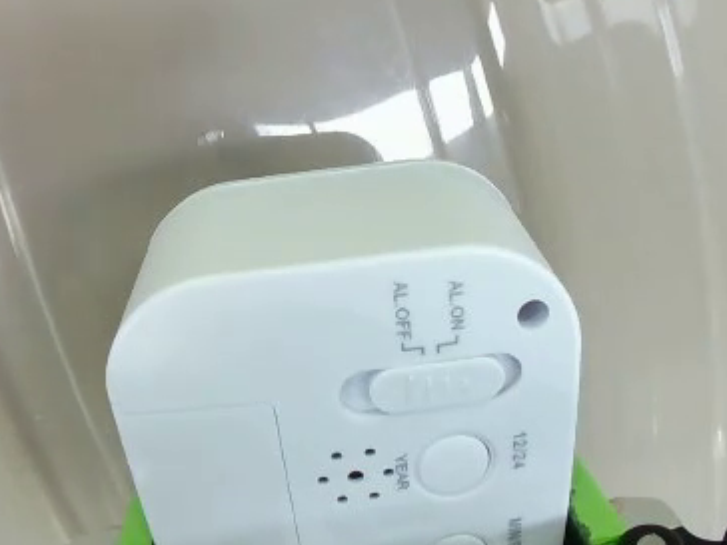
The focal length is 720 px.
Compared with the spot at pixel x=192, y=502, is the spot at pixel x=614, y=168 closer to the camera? no
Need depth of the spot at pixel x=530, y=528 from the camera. around 4.4 inches
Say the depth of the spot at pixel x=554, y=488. around 4.3 inches
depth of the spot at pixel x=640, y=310 around 8.8 inches
